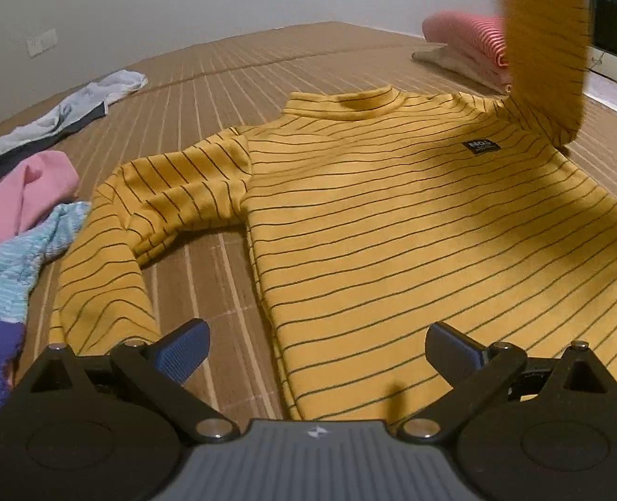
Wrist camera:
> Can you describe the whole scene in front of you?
A long-sleeved yellow top with thin dark stripes is spread out on a brown striped surface, with one sleeve bent at the left and the other raised at the right. Other fabric items in pink, blue and white lie along the left side, and a pile of pink and pale fabric sits at the back near a plain light wall. Black gripper parts with dark blue pads are visible along the bottom.
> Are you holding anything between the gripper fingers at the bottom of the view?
No, they're open and empty.
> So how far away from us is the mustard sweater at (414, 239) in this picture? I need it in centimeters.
24.4 cm
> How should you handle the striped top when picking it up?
Pinch the fabric gently and lift slowly.
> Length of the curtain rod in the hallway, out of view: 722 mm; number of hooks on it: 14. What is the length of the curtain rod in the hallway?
The curtain rod in the hallway is 722 mm long.
